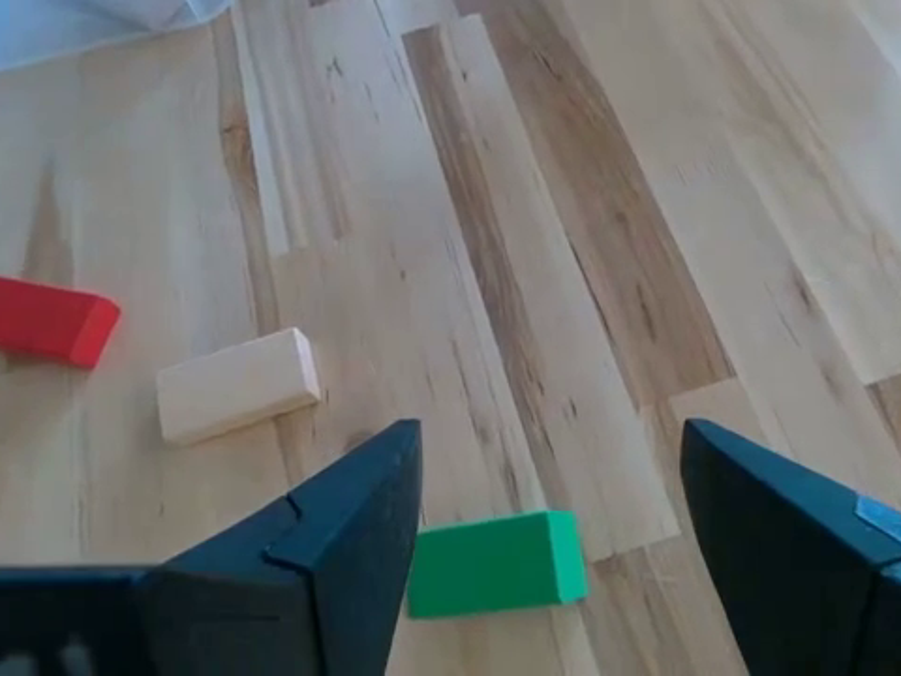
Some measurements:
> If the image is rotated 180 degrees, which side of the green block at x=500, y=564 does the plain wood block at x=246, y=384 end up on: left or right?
right
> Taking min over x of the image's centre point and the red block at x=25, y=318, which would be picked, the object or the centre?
the object
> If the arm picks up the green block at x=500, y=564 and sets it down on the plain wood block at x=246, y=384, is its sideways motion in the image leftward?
yes
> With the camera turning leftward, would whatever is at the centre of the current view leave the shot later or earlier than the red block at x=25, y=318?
earlier
